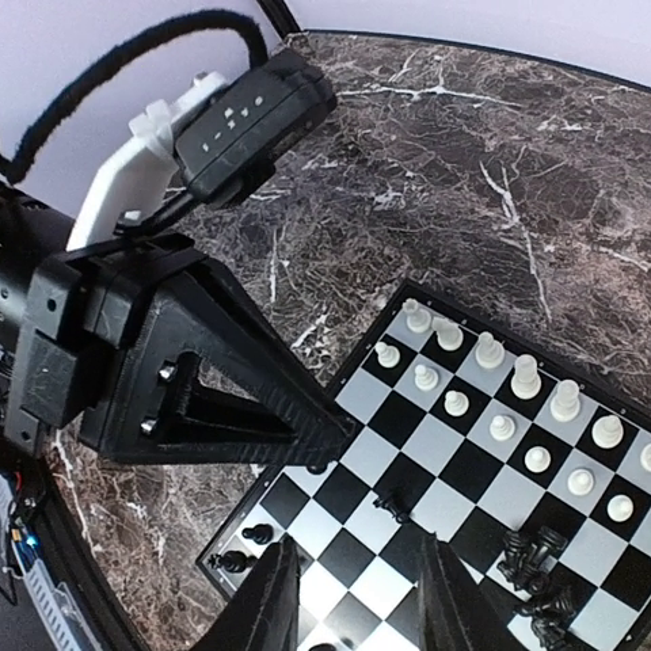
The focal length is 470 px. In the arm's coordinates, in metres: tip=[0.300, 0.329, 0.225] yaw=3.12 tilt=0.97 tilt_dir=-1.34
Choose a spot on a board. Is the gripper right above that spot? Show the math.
Board: at (467, 487)
Going straight down, the gripper lands at: (473, 549)
Gap right in the picture ≈ 0.000 m
Gap up in the picture ≈ 0.040 m
Picture right, in the arm's axes = (cos(yaw), sin(yaw)) = (cos(3.12), sin(3.12)) = (-1.000, 0.022)
Picture up, in the arm's axes = (-sin(yaw), cos(yaw)) = (-0.022, -1.000)
Move = gap right × picture right + gap up × picture up = 0.000 × (-1.000, 0.022) + 0.040 × (-0.022, -1.000) = (-0.001, -0.040) m
Goal = tip + move = (0.300, 0.329) + (-0.001, -0.040) = (0.299, 0.289) m
Distance to move = √((-0.001)² + (-0.040)²) = 0.040 m
Lined up (within 0.02 m)? 0.040 ≥ 0.02, so no
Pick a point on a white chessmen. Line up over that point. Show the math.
White chessmen: at (526, 380)
Going straight down, the gripper lands at: (473, 549)
Gap right in the picture ≈ 0.045 m
Gap up in the picture ≈ 0.096 m
Picture right, in the arm's axes = (cos(yaw), sin(yaw)) = (cos(3.12), sin(3.12)) = (-1.000, 0.022)
Picture up, in the arm's axes = (-sin(yaw), cos(yaw)) = (-0.022, -1.000)
Move = gap right × picture right + gap up × picture up = 0.045 × (-1.000, 0.022) + 0.096 × (-0.022, -1.000) = (-0.047, -0.095) m
Goal = tip + move = (0.300, 0.329) + (-0.047, -0.095) = (0.253, 0.234) m
Distance to move = √((-0.047)² + (-0.095)²) = 0.106 m
Lined up already (within 0.02 m)? 0.106 ≥ 0.02, so no
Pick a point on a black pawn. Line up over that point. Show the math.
Black pawn: at (252, 532)
Going straight down, the gripper lands at: (473, 549)
Gap right in the picture ≈ -0.146 m
Gap up in the picture ≈ 0.014 m
Picture right, in the arm's axes = (cos(yaw), sin(yaw)) = (cos(3.12), sin(3.12)) = (-1.000, 0.022)
Picture up, in the arm's axes = (-sin(yaw), cos(yaw)) = (-0.022, -1.000)
Move = gap right × picture right + gap up × picture up = -0.146 × (-1.000, 0.022) + 0.014 × (-0.022, -1.000) = (0.146, -0.017) m
Goal = tip + move = (0.300, 0.329) + (0.146, -0.017) = (0.446, 0.312) m
Distance to move = √(0.146² + (-0.017)²) = 0.147 m
Lined up already (within 0.02 m)? 0.147 ≥ 0.02, so no
